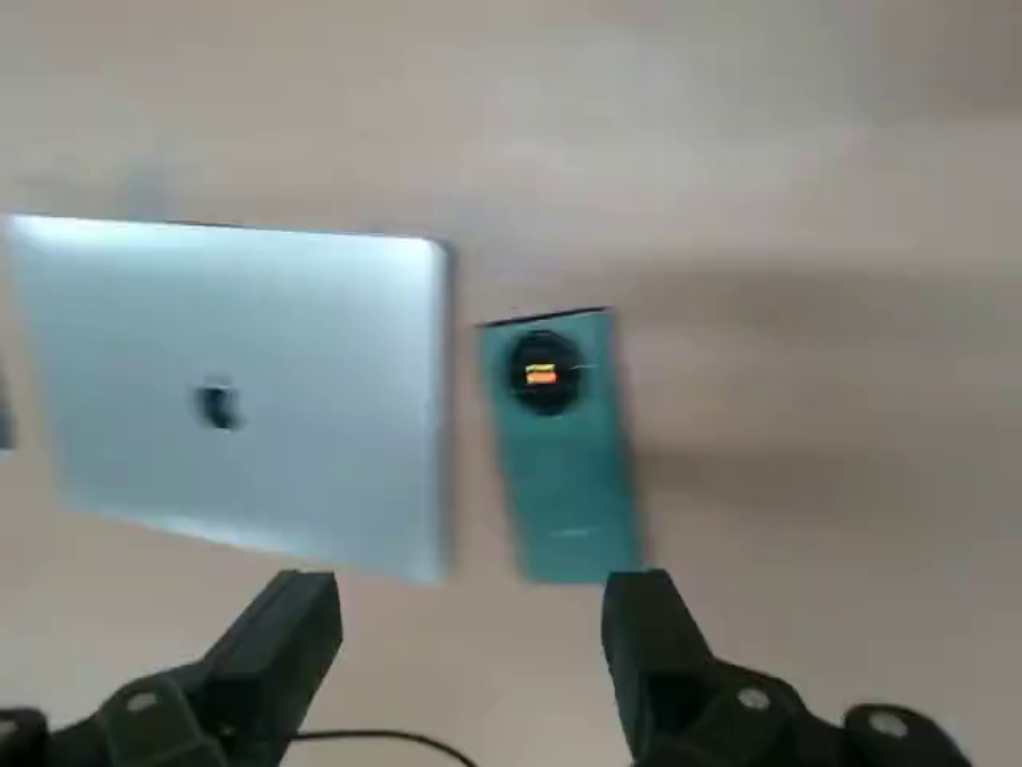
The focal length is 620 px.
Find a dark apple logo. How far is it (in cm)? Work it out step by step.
Pixel: (214, 398)
Opposite edges: (214, 385), (220, 429)
Size in the image = √((220 - 214)² + (429 - 385)²) = 44 px
Physical size ≈ 2.9 cm
Distance from the camera = focal length · physical size / size in the image = 620 · 2.9 / 44 = 40.9 cm
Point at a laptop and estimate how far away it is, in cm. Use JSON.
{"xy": [243, 382], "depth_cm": 38.1}
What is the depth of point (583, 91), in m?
0.292
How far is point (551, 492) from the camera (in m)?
0.343
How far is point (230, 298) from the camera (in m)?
0.367
